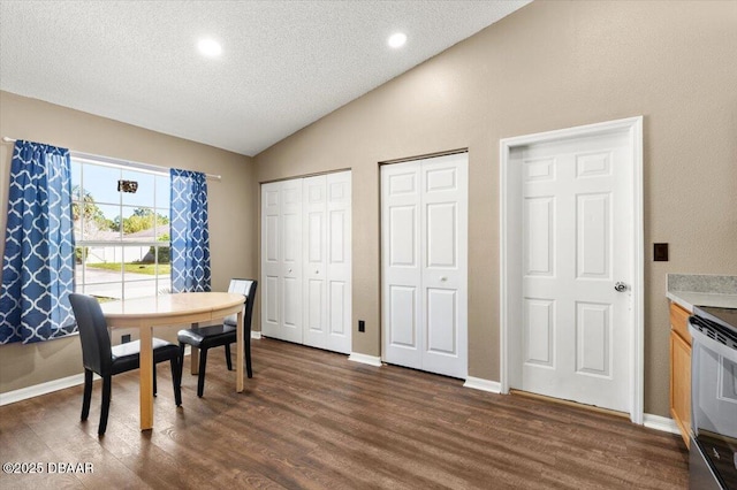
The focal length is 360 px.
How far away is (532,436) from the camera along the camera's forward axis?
7.37 feet

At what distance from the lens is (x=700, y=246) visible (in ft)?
7.43

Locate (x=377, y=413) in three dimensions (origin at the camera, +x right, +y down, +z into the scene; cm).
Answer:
(6, 120, 257)

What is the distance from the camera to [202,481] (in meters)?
1.83

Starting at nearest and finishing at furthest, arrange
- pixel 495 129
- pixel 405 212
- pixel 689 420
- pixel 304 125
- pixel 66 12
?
1. pixel 689 420
2. pixel 66 12
3. pixel 495 129
4. pixel 405 212
5. pixel 304 125

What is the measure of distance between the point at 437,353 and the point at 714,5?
311cm

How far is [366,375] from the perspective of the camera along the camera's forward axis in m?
3.33

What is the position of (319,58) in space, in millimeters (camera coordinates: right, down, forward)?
(-412, -1575, 3035)

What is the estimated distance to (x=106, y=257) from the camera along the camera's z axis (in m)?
3.46

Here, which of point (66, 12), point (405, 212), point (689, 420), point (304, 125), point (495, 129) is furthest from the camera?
point (304, 125)

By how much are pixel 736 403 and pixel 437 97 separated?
9.21 feet

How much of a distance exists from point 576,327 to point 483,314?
68 cm

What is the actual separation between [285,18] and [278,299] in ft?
10.1

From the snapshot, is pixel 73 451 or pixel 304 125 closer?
pixel 73 451

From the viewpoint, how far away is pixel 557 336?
2.79 metres

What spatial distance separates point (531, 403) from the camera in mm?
2732

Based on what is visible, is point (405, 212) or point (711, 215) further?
point (405, 212)

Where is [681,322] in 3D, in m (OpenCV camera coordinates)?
(1.79, 0.45, 2.06)

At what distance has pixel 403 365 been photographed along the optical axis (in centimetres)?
352

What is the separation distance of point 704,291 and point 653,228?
474 mm

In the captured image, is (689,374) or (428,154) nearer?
(689,374)

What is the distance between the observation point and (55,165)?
3.01 metres

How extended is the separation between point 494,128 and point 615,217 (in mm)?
1120
